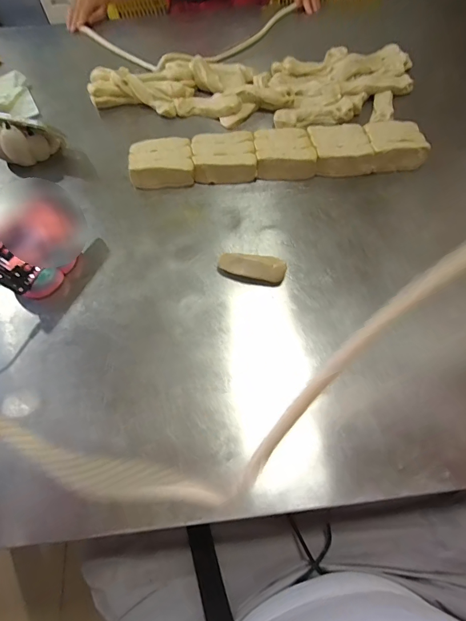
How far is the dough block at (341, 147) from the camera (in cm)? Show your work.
Opposite edges: (315, 150), (373, 150)
True size ~ 11.1 cm
Size in pixels = 373 - 315 = 58 px
Focal length ~ 360 px
Distance from the camera = focal length * true size / size in pixels = 360 * 11.1 / 58 = 68.9 cm
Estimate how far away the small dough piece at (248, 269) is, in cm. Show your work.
Opposite edges: (218, 260), (285, 273)
True size ~ 10.9 cm
Size in pixels = sqrt((285 - 218)**2 + (273 - 260)**2) = 68 px
Distance from the camera = focal length * true size / size in pixels = 360 * 10.9 / 68 = 57.7 cm
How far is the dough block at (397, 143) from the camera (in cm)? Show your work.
Opposite edges: (371, 145), (430, 146)
True size ~ 11.2 cm
Size in pixels = sqrt((430 - 371)**2 + (146 - 145)**2) = 59 px
Distance from the camera = focal length * true size / size in pixels = 360 * 11.2 / 59 = 68.3 cm
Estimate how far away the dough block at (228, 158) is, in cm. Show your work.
Opposite edges: (192, 158), (256, 158)
True size ~ 12.2 cm
Size in pixels = 256 - 192 = 64 px
Distance from the camera = focal length * true size / size in pixels = 360 * 12.2 / 64 = 68.6 cm
